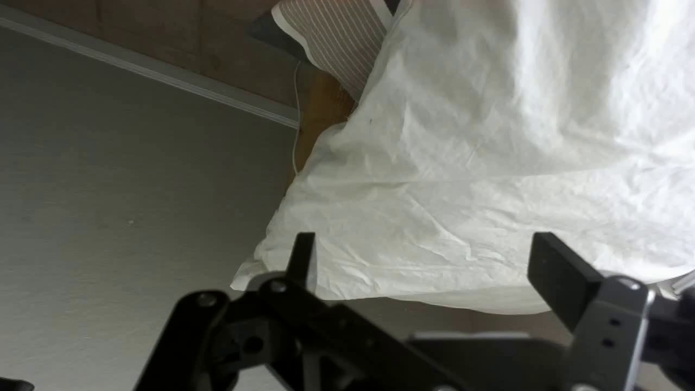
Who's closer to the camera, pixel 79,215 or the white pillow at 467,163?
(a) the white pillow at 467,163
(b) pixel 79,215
a
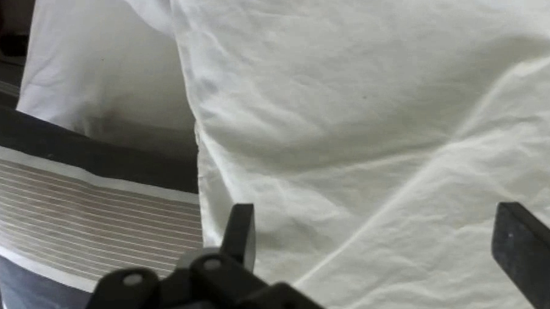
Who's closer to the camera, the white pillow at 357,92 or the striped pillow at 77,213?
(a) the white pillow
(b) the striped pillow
a
